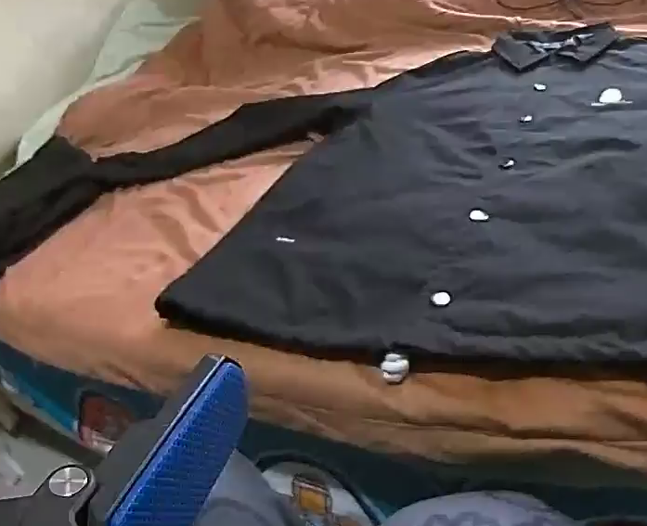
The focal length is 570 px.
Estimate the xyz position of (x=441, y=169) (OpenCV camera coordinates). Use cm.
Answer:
(11.3, -9.0, 54.2)

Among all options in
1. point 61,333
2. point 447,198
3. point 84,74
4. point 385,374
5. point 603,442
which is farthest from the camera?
point 84,74

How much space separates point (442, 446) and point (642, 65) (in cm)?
57.1

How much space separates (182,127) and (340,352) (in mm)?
690

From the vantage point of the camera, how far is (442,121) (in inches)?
25.27

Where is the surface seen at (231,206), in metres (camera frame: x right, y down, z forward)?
(-0.105, -0.061, 0.646)

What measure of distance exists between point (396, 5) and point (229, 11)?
1.337 feet

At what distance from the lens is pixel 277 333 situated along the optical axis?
0.40 m

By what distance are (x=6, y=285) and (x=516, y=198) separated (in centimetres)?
60.2

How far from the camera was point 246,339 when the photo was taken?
1.384 ft

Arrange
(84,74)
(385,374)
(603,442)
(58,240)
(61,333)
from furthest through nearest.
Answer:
(84,74) → (58,240) → (61,333) → (385,374) → (603,442)

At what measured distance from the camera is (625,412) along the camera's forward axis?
287mm

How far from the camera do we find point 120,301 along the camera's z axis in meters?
0.56

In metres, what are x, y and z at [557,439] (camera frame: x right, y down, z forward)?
(0.133, 0.109, 0.313)

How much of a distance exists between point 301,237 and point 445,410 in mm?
212

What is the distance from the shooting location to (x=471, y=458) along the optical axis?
13.51 inches

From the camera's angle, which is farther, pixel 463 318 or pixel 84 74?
pixel 84 74

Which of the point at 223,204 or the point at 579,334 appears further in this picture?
the point at 223,204

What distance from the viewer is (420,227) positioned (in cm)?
45.9

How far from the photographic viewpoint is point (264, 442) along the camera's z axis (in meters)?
0.55

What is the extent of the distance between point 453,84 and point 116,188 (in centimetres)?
49.8

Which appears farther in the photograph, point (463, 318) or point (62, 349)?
point (62, 349)

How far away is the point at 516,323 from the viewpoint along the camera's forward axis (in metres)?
0.34
